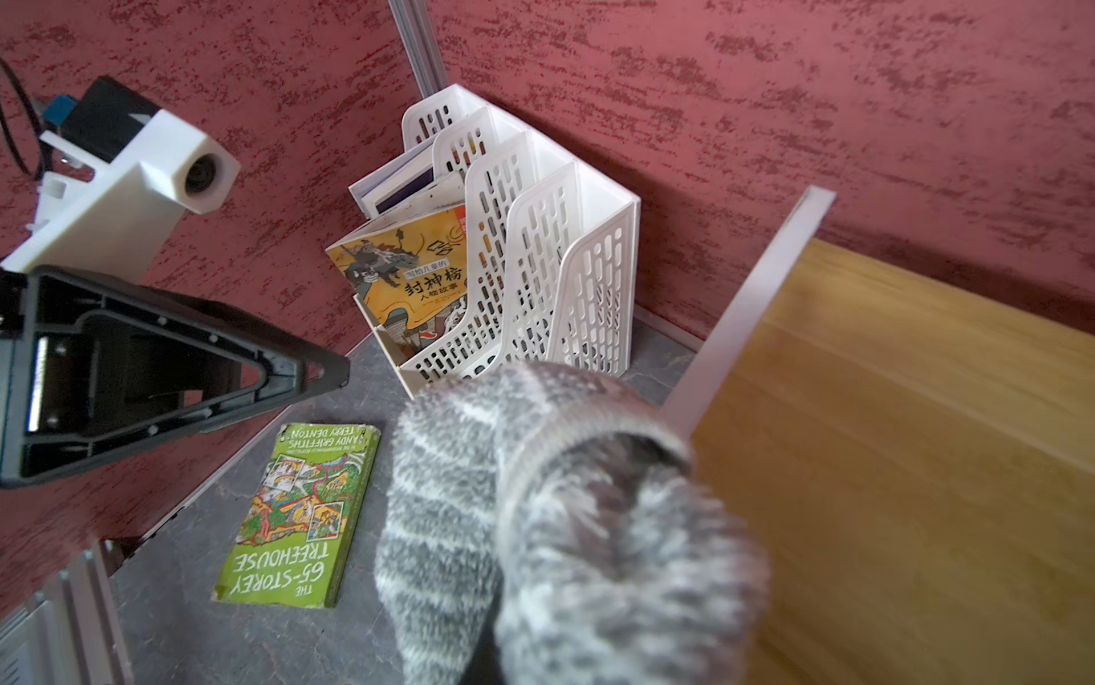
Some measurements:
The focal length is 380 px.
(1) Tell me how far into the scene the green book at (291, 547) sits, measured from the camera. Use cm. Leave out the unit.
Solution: 45.6
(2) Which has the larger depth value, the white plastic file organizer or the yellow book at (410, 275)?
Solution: yellow book
